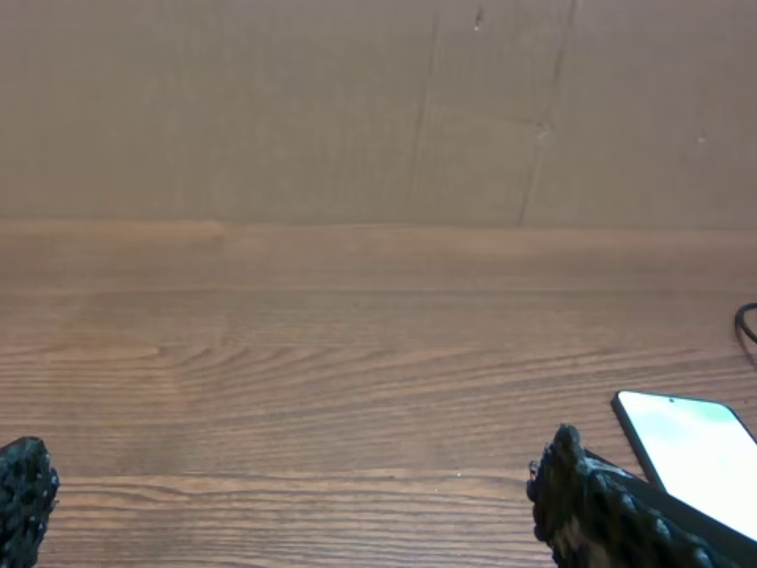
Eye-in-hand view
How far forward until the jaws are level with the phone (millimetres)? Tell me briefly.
Around 161 millimeters forward.
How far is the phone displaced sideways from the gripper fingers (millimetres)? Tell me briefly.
Something like 245 millimeters to the right.
